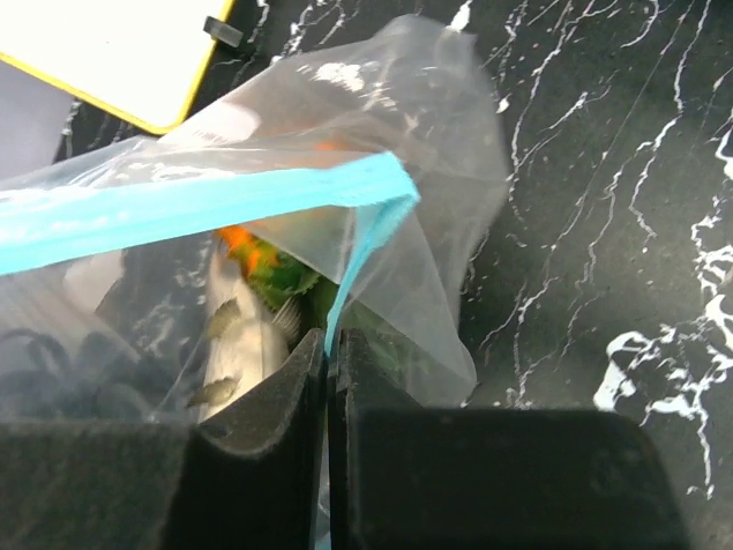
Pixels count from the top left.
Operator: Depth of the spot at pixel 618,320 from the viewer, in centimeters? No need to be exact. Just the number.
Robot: 28
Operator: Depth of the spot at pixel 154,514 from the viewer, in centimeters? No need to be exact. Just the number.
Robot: 3
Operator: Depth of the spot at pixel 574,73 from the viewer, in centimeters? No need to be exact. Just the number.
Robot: 30
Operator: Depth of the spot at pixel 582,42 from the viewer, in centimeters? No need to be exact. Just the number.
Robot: 30
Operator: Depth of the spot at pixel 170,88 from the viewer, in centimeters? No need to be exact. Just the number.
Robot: 40
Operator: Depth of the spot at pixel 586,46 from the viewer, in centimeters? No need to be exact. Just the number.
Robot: 30
